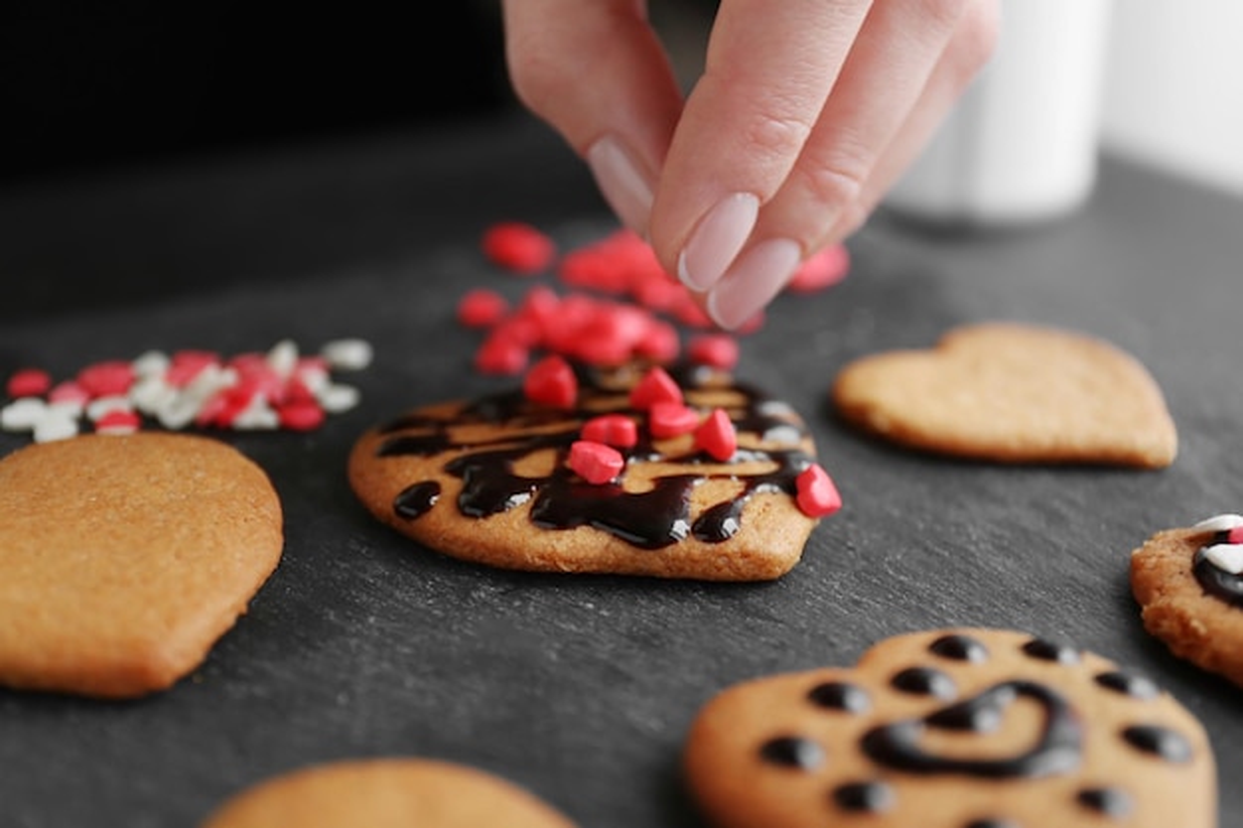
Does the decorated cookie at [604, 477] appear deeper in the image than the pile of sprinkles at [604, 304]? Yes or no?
No
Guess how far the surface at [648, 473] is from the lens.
27.0 centimeters
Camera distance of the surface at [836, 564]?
26.4 centimeters
